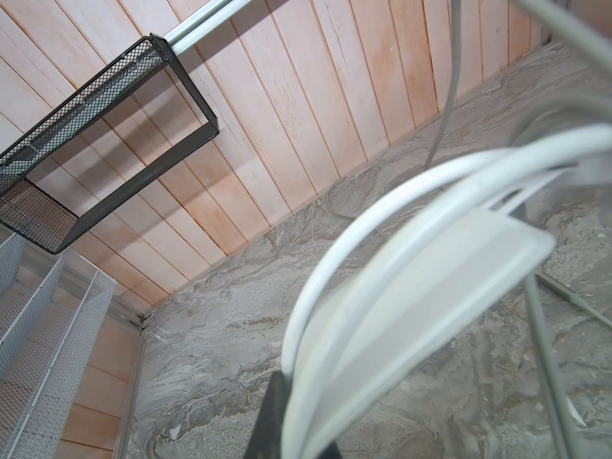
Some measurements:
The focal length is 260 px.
The camera sees pixel column 222, row 243 at a depth of 644 millimetres.
Between pixel column 575, row 252 and pixel column 267, row 195, the one closer to the camera is pixel column 575, row 252.
In this image, the depth of pixel column 181, row 96 is roughly 478 millimetres.
Between pixel column 454, row 99 and pixel column 45, row 239, the one that lies farther from the camera is pixel column 454, row 99.
The estimated distance from pixel column 454, row 99 to pixel column 575, row 252 is 451 millimetres.
